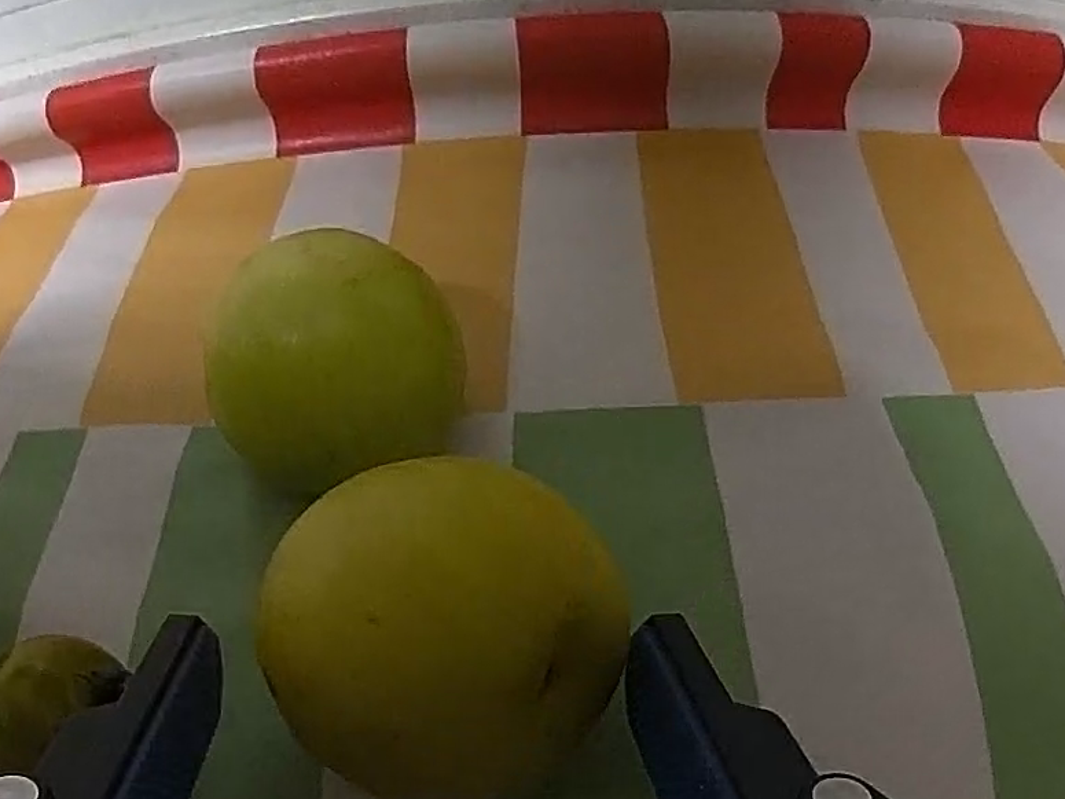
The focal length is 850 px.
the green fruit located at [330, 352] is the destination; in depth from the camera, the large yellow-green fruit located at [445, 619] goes farther
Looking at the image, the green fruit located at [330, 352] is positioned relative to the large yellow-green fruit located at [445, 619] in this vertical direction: up.
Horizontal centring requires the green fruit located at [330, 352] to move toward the right.
